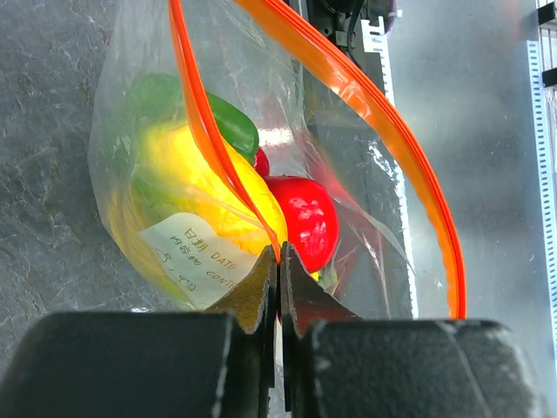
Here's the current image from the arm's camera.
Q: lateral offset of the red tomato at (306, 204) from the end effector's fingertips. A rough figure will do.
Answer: 16 millimeters right
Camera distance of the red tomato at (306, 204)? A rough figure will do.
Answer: ~217 millimeters
